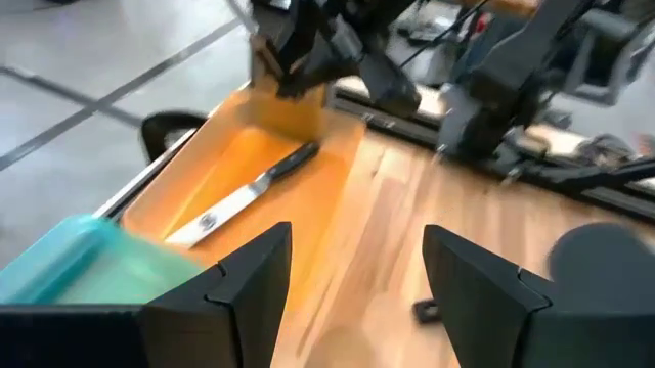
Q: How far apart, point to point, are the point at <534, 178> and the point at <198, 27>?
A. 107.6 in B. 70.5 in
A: A.
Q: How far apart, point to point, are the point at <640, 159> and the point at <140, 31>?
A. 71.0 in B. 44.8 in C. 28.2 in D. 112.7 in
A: D.
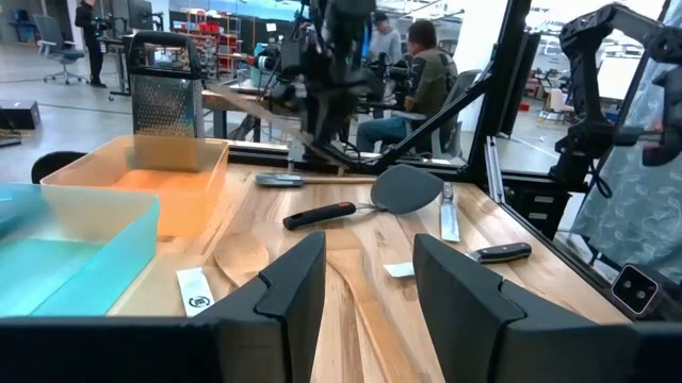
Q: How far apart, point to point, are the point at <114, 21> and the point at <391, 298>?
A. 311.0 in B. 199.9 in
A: B.
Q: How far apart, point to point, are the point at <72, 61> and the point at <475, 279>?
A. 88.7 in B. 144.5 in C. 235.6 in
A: C.
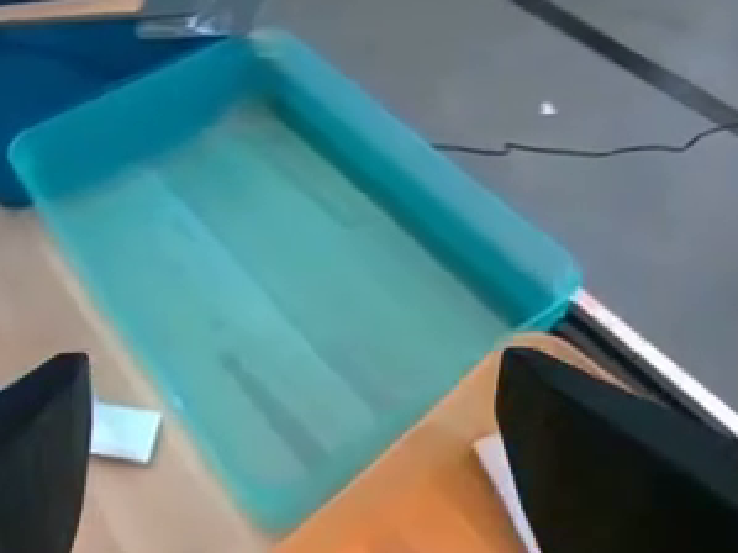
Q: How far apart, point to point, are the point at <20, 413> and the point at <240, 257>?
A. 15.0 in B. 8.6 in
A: A.
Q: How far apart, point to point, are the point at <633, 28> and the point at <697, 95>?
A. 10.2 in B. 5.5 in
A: A.
